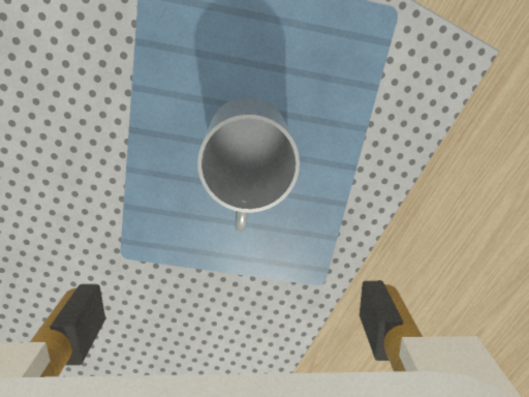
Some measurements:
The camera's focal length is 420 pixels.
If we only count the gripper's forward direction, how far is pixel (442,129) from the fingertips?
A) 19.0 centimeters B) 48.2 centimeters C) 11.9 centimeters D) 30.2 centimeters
D) 30.2 centimeters
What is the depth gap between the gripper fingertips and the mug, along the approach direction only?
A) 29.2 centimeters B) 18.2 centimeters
A) 29.2 centimeters
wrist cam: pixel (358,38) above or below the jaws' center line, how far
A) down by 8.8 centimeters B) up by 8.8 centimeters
B) up by 8.8 centimeters
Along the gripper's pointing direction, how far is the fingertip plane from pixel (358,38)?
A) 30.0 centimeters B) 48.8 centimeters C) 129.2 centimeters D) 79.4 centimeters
A) 30.0 centimeters
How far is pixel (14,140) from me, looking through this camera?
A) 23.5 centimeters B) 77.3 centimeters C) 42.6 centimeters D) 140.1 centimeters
C) 42.6 centimeters
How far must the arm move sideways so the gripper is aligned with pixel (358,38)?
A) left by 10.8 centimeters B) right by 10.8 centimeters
B) right by 10.8 centimeters
